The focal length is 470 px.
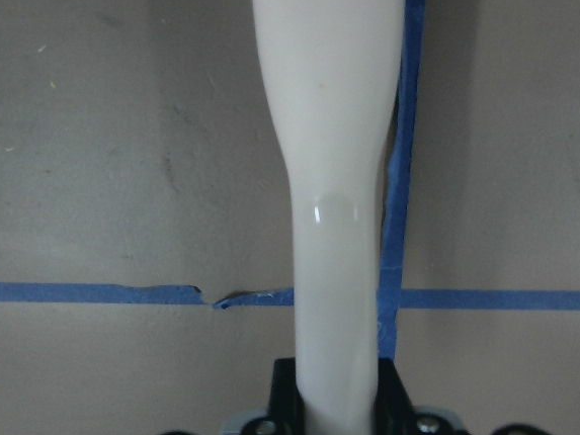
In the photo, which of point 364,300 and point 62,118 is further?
point 62,118

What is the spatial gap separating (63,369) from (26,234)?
0.073 meters

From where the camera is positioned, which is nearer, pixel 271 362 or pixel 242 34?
pixel 242 34

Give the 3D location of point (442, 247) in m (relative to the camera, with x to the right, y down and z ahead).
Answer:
(0.064, 0.013, 0.197)

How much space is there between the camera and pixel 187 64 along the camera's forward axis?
175mm

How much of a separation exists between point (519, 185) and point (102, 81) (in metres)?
0.167

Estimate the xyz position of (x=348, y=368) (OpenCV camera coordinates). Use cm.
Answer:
(1.6, 4.2, 13.0)

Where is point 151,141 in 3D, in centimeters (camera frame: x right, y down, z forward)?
(-5.5, -3.0, 18.7)

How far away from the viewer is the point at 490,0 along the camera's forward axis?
0.161 metres

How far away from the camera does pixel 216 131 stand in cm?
18.4

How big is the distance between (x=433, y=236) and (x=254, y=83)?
0.313ft

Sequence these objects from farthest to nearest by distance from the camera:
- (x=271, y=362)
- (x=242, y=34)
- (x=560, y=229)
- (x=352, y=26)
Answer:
(x=271, y=362) > (x=560, y=229) > (x=242, y=34) > (x=352, y=26)

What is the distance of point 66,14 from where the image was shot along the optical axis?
0.171 meters

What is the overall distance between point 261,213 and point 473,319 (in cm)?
10.6

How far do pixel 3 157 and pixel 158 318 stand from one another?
94 millimetres

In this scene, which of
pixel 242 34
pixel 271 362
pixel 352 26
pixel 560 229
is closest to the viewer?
pixel 352 26

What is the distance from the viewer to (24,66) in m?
0.178

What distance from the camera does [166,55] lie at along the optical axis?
0.174m

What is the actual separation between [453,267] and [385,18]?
0.117 meters

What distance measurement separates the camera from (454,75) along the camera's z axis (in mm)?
171

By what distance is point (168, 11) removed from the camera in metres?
0.169

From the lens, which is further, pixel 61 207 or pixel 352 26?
pixel 61 207

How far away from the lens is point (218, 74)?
176mm
